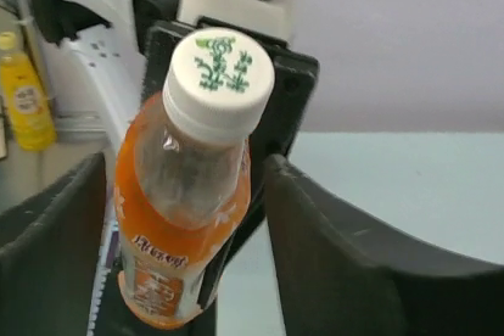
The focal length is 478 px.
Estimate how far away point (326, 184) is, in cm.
76.2
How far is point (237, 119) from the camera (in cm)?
12.5
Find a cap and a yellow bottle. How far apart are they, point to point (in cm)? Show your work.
Cap: pixel (219, 84), depth ~ 12.6 cm
Yellow bottle: pixel (23, 90), depth ~ 78.4 cm
Offset across the image ~ 28.2 cm
Depth offset = 78.4 - 12.6 = 65.8 cm
Straight-line distance = sqrt(offset across the image**2 + depth offset**2) = sqrt(28.2**2 + 65.8**2) = 71.6 cm
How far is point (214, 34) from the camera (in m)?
0.135
